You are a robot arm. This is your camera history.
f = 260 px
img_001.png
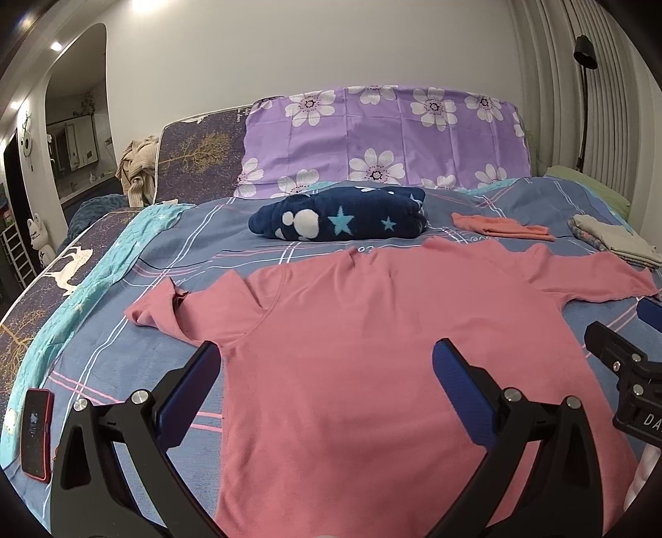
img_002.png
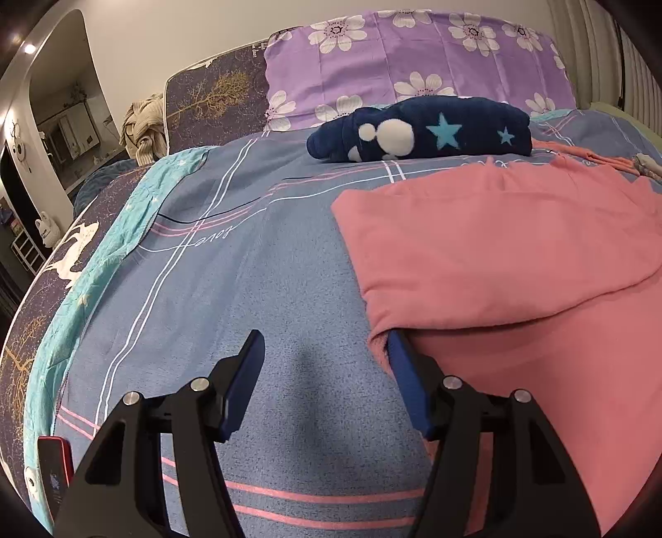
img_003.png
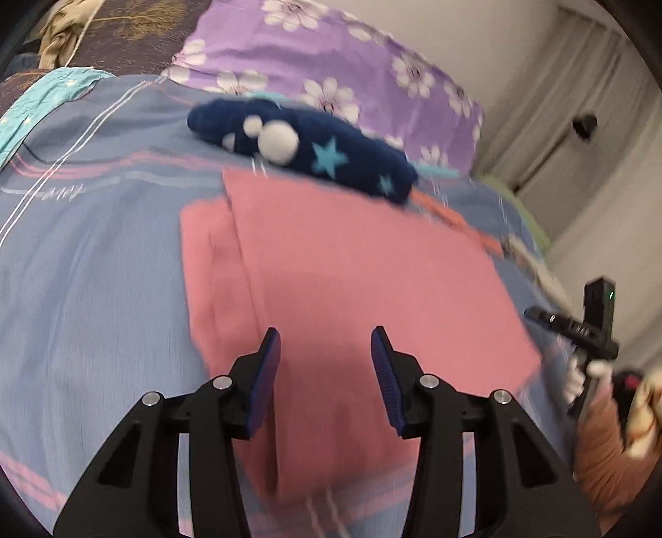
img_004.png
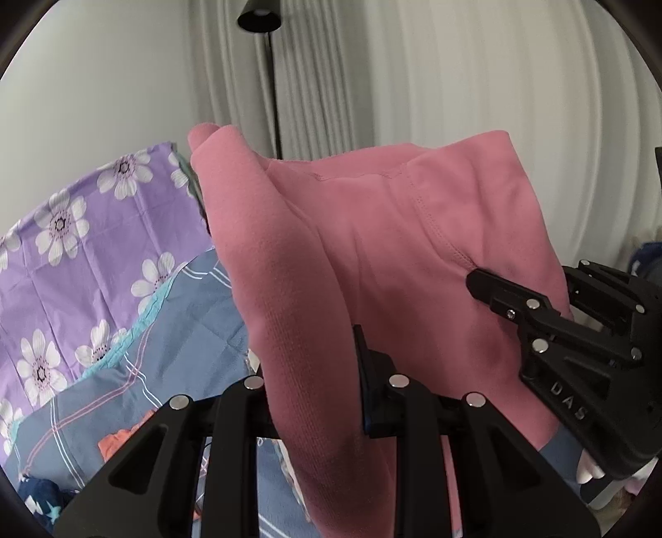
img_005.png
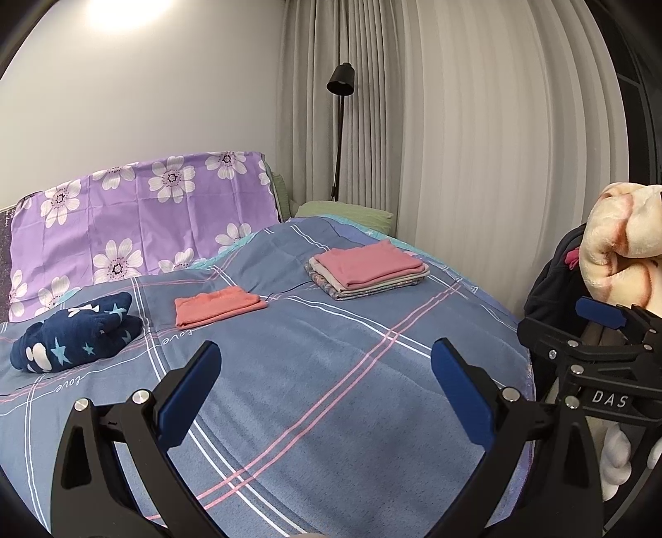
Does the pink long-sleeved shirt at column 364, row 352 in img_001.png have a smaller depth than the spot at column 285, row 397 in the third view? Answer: No.
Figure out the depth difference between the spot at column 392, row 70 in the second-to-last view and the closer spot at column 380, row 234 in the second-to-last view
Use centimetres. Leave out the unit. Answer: 40.0
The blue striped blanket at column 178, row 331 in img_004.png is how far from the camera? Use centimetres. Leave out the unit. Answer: 44.2
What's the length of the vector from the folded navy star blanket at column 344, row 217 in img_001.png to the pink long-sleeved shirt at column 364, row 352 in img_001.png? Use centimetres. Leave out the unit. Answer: 30.3
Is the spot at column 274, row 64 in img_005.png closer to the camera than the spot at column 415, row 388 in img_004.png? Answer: No.
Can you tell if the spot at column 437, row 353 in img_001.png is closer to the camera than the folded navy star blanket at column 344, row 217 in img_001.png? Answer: Yes.
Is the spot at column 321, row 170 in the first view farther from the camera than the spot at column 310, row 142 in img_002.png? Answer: Yes.
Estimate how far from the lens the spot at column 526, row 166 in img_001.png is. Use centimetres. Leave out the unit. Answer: 92.9
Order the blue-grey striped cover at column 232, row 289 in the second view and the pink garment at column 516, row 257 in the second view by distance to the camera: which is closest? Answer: pink garment
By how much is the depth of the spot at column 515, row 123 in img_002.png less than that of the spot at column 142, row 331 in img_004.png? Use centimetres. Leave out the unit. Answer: 22.3
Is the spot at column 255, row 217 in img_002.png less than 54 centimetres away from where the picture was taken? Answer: Yes.
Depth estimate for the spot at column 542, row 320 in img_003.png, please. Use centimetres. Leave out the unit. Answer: 26.1
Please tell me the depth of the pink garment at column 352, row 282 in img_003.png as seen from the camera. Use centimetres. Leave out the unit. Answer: 21.3
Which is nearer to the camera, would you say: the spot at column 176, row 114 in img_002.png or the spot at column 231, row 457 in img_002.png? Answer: spot at column 231, row 457 in img_002.png
